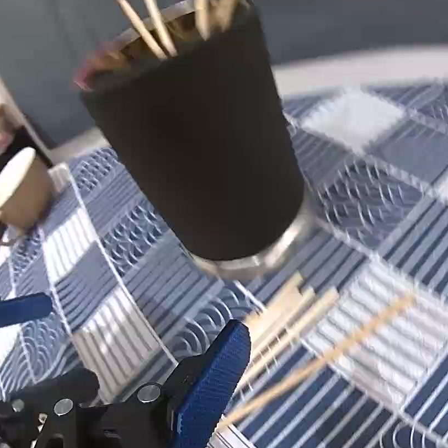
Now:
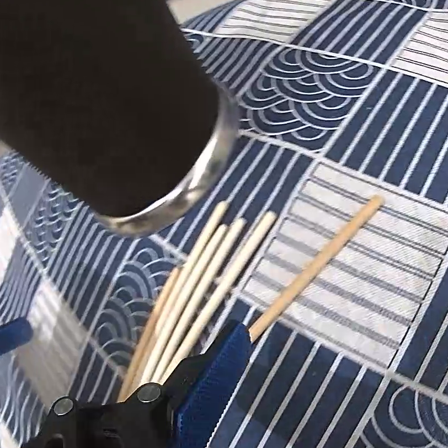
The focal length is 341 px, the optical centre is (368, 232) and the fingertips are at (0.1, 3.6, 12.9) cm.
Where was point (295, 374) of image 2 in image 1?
[332, 401]
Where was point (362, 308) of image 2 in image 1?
[387, 367]
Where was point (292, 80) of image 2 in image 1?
[361, 186]
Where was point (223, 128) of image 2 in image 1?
[304, 214]
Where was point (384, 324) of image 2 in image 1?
[400, 379]
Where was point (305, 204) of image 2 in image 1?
[360, 288]
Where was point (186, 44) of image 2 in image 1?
[288, 139]
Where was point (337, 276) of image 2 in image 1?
[374, 343]
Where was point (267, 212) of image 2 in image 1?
[331, 288]
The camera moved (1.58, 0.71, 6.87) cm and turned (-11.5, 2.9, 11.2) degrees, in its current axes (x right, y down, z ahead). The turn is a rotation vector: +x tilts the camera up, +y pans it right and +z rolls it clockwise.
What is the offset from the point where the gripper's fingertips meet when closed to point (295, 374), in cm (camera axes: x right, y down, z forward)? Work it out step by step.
Same point in image 1: (332, 401)
Lens distortion: too large to triangulate
Depth ≈ 12.8 cm
Right of the camera ≈ -3.0 cm
Down from the camera ≈ 5.8 cm
Offset = (right, down, depth) − fingertips = (-3.0, 5.8, 12.8) − (0.1, 3.6, 12.9) = (-3.1, 2.2, -0.1) cm
Between the fingers? no
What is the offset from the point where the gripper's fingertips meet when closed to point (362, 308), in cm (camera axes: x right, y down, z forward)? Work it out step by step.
Same point in image 1: (387, 367)
Lens distortion: too large to triangulate
Depth ≈ 13.6 cm
Right of the camera = (x − centre x) × depth / focal length = (362 − 368) × 13.6 / 341 = -0.2 cm
Down from the camera = (y − centre y) × depth / focal length = (308 − 232) × 13.6 / 341 = 3.0 cm
Offset = (right, down, depth) − fingertips = (-0.2, 3.0, 13.6) − (0.1, 3.6, 12.9) = (-0.3, -0.6, 0.7) cm
Between the fingers? maybe
